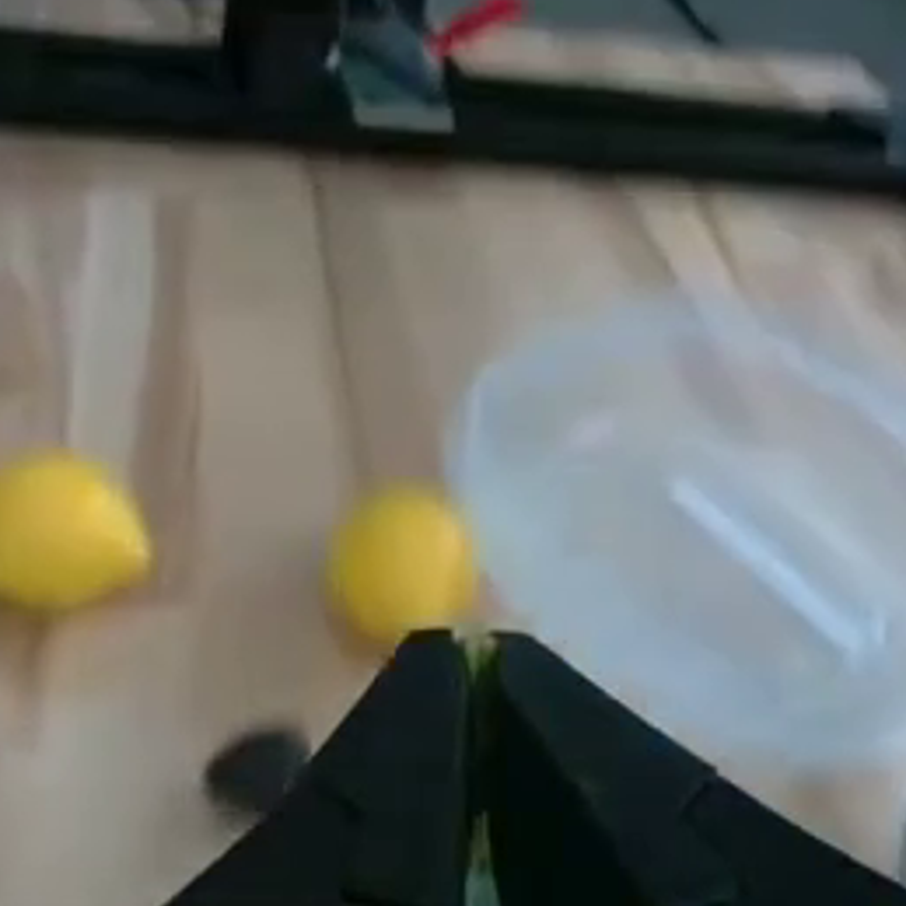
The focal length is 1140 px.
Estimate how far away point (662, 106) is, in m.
0.609
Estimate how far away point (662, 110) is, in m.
0.608
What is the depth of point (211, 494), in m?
0.368
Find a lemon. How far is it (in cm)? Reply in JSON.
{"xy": [57, 547], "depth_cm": 30.5}
